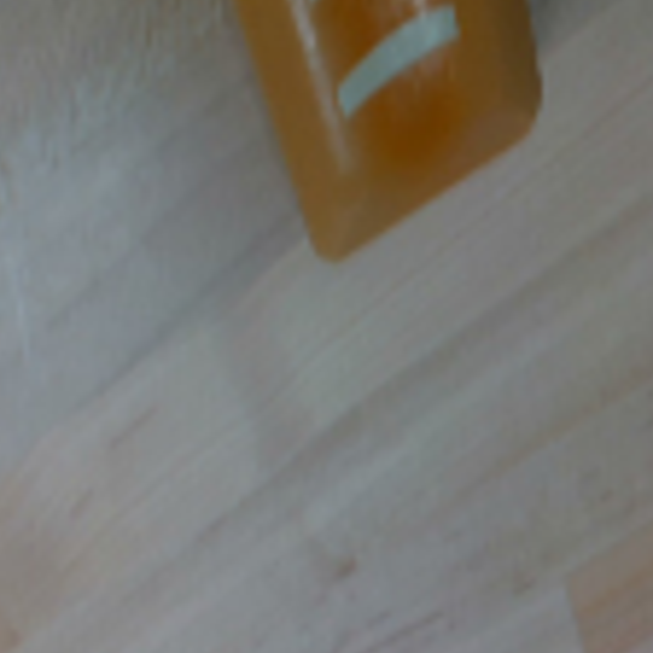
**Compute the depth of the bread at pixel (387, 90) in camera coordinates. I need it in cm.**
12.3 cm

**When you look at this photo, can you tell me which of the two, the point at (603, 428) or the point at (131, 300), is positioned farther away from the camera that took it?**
The point at (603, 428)

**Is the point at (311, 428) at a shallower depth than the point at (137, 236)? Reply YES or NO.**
NO

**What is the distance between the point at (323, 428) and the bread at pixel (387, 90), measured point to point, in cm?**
7.2 cm

